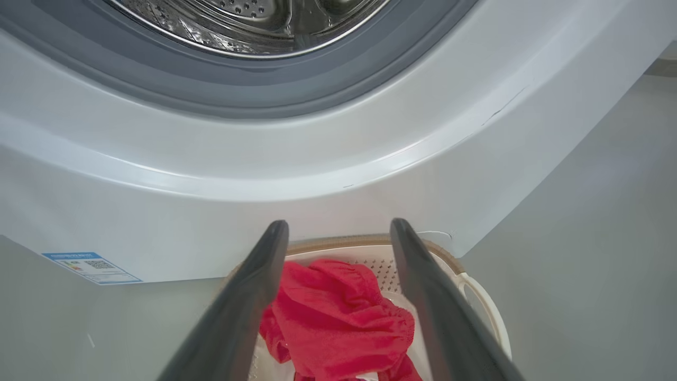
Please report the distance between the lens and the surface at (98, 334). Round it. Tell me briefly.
Close to 14 inches.

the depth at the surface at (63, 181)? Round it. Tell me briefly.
Estimated at 8 inches.

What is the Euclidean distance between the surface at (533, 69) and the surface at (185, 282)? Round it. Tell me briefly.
They're about 20 inches apart.

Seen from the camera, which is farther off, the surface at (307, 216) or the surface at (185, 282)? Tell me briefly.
The surface at (185, 282) lies farther out.

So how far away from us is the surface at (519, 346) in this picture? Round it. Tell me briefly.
Its depth is about 15 inches.

